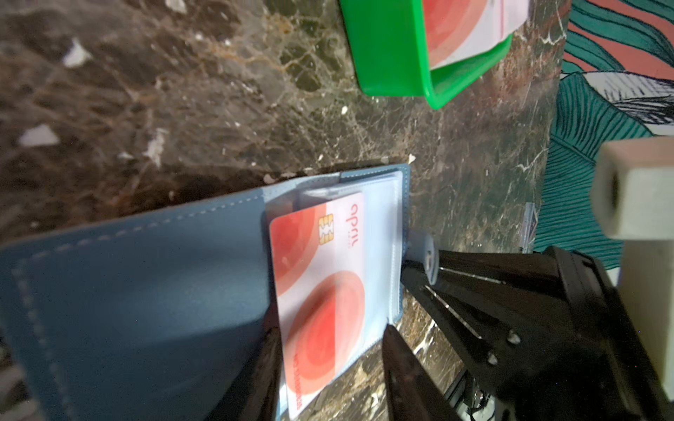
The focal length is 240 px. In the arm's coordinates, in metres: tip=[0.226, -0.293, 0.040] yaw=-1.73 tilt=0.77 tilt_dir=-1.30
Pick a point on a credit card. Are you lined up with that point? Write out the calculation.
Credit card: at (321, 284)
Where the gripper would land if it went straight down: (322, 331)
Offset right in the picture ≈ -0.001 m
Offset up in the picture ≈ 0.020 m
Picture right, in the arm's axes = (cos(yaw), sin(yaw)) = (cos(-1.73), sin(-1.73)) = (-0.159, -0.987)
Picture up, in the arm's axes = (-sin(yaw), cos(yaw)) = (0.987, -0.159)
Move = offset right × picture right + offset up × picture up = -0.001 × (-0.159, -0.987) + 0.020 × (0.987, -0.159) = (0.020, -0.002) m
Goal = tip + move = (0.226, -0.293) + (0.020, -0.002) = (0.246, -0.295) m
Distance to move = √(0.020² + (-0.002)²) = 0.02010 m
Lined up (within 0.02 m)? 0.02010 ≥ 0.02, so no
